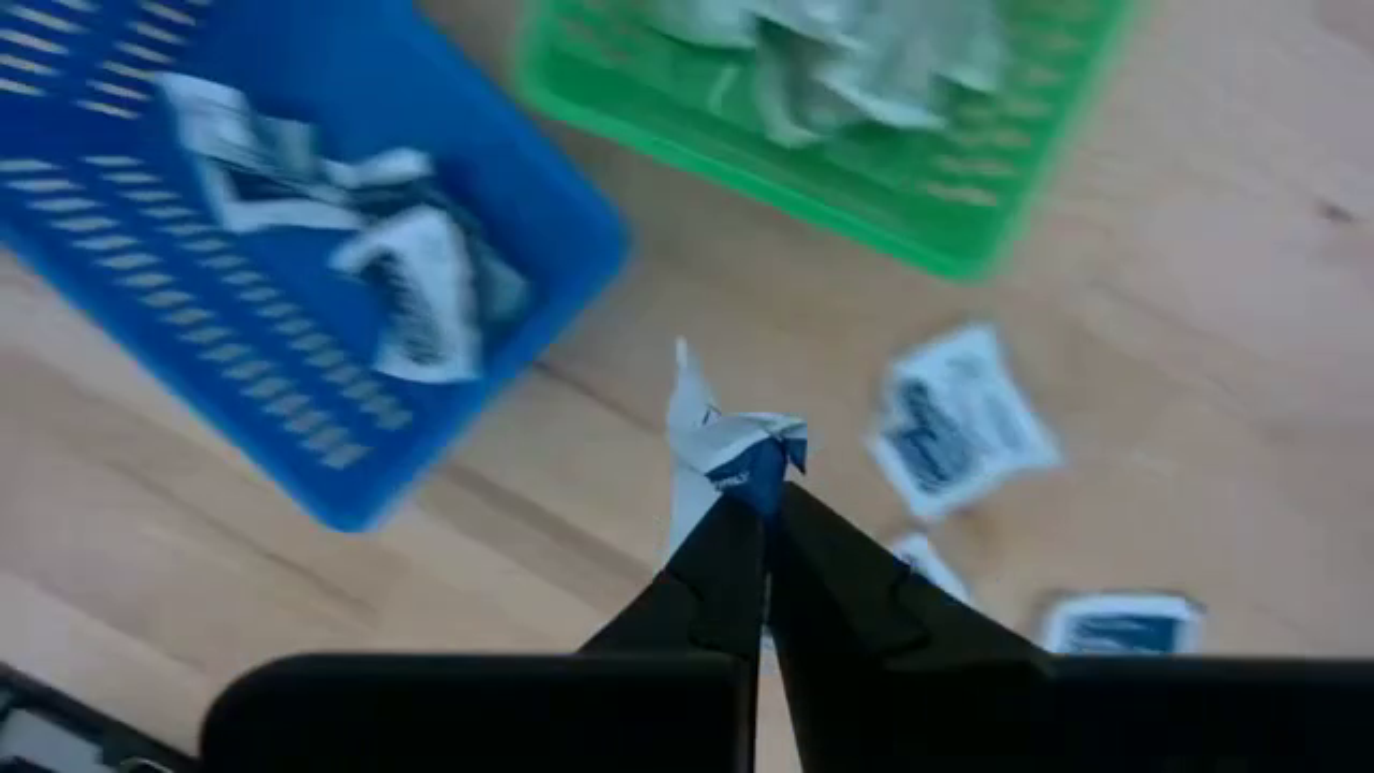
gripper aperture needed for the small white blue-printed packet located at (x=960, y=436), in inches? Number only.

1.9

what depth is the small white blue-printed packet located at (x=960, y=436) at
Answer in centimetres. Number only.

21.7

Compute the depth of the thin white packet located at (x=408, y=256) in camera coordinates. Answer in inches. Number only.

7.8

